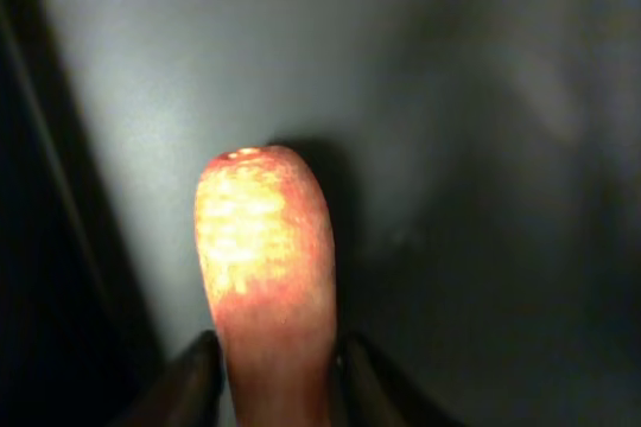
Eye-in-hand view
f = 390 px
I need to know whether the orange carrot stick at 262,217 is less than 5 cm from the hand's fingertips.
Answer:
Yes.
